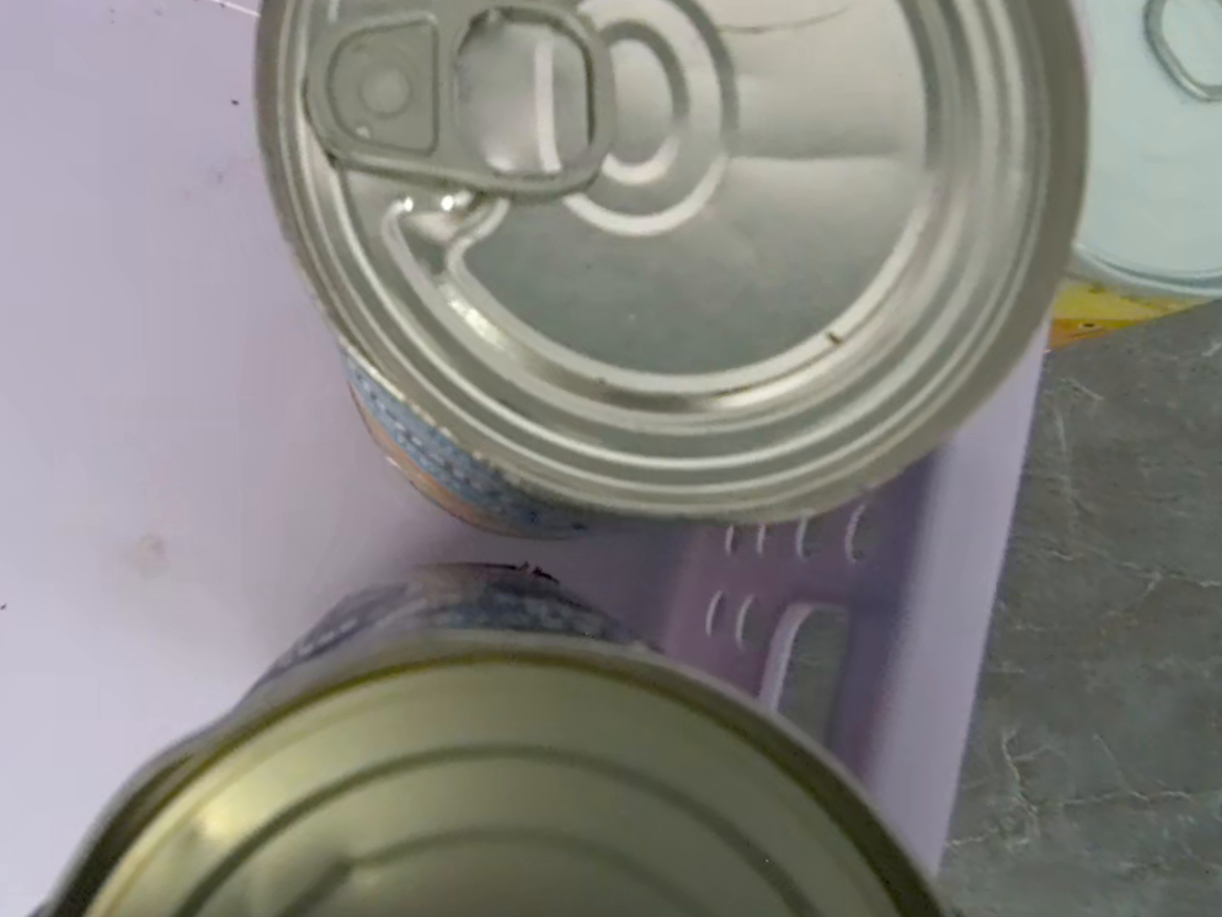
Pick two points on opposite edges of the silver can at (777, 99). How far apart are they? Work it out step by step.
Physical size ~ 6.7 cm
Edge pixels: (259, 103), (1084, 97)
Apparent size = sqrt((1084 - 259)**2 + (103 - 97)**2) = 825 px
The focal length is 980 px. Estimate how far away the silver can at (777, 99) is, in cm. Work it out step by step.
Distance from the camera = focal length * physical size / apparent size = 980 * 6.7 / 825 = 8.0 cm
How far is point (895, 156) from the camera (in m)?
0.081
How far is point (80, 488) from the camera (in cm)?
19.3
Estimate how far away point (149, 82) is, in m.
0.204
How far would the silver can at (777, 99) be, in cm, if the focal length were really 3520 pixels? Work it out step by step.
Distance from the camera = focal length * physical size / apparent size = 3520 * 6.7 / 825 = 28.6 cm
